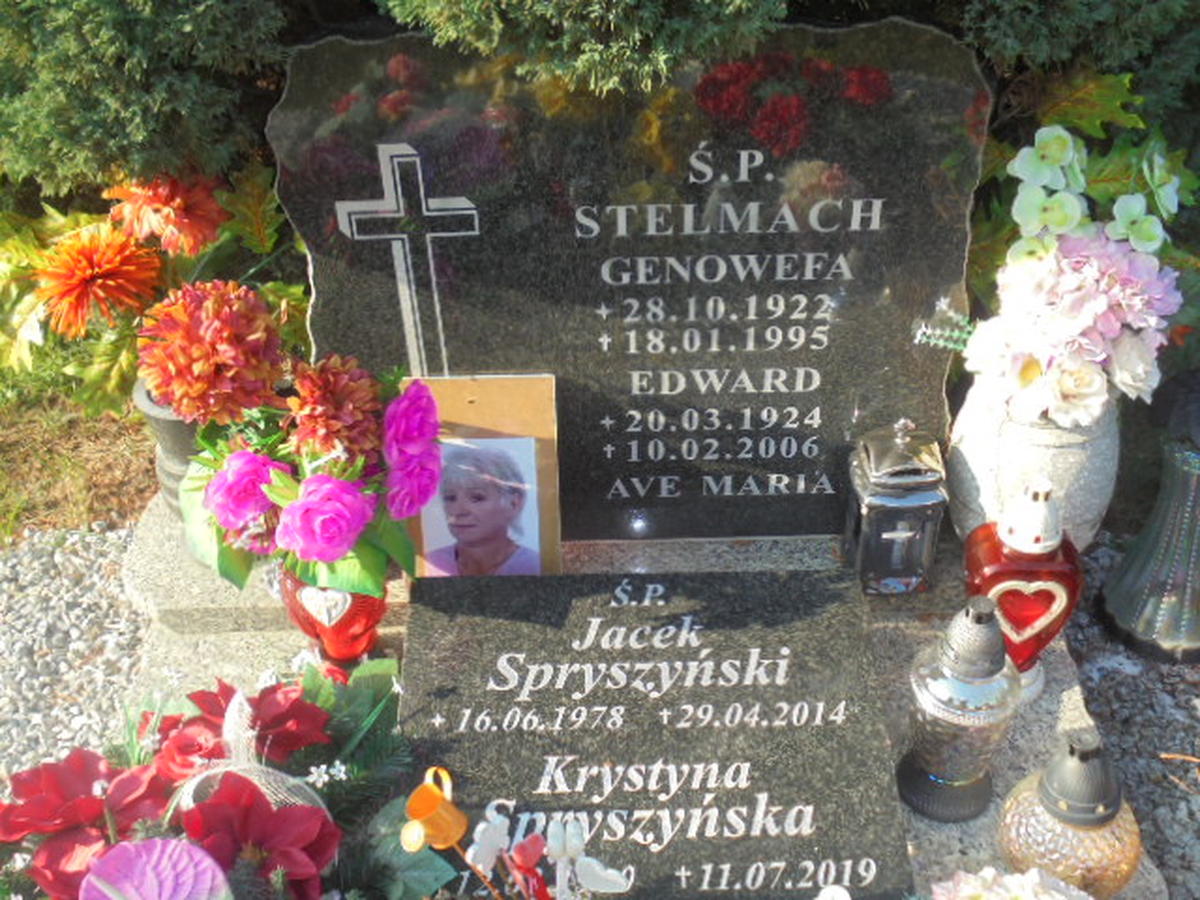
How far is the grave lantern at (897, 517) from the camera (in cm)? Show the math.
Opposite edges: (901, 417), (893, 596)
True span ≈ 17.7 cm
Span in the image = √((901 − 893)² + (596 − 417)²) = 179 px
Focal length ≈ 1320 px
Depth = focal length × true span / span in the image = 1320 × 17.7 / 179 = 130.5 cm
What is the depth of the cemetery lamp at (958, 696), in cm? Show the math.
Opposite edges: (976, 596), (946, 823)
True span ≈ 19.5 cm
Span in the image = √((976 − 946)² + (823 − 596)²) = 229 px
Depth = focal length × true span / span in the image = 1320 × 19.5 / 229 = 112.4 cm
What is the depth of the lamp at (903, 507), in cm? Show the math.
Opposite edges: (901, 417), (894, 596)
True span ≈ 17.7 cm
Span in the image = √((901 − 894)² + (596 − 417)²) = 179 px
Depth = focal length × true span / span in the image = 1320 × 17.7 / 179 = 130.5 cm
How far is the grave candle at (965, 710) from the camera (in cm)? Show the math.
Opposite edges: (975, 596), (947, 824)
True span ≈ 19.5 cm
Span in the image = √((975 − 947)² + (824 − 596)²) = 230 px
Depth = focal length × true span / span in the image = 1320 × 19.5 / 230 = 111.9 cm
